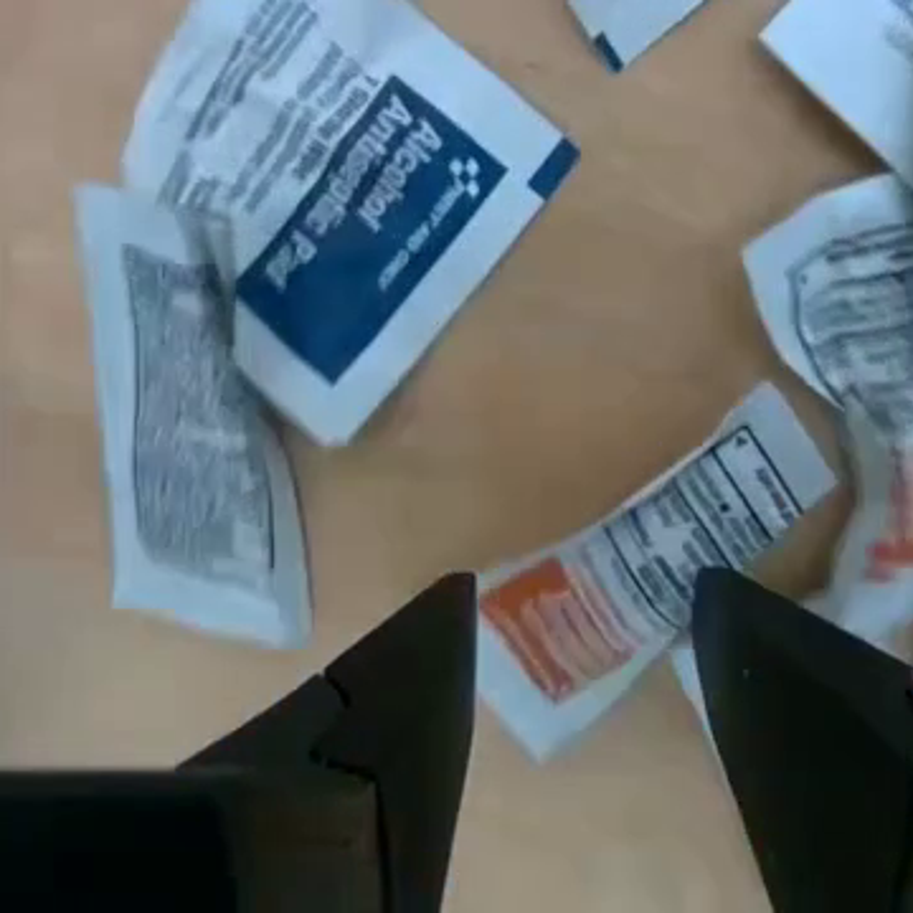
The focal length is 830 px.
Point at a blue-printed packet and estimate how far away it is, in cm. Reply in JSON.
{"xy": [328, 128], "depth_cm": 10.3}
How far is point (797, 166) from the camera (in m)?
0.103
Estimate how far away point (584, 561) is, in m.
0.119
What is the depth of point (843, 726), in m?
0.067
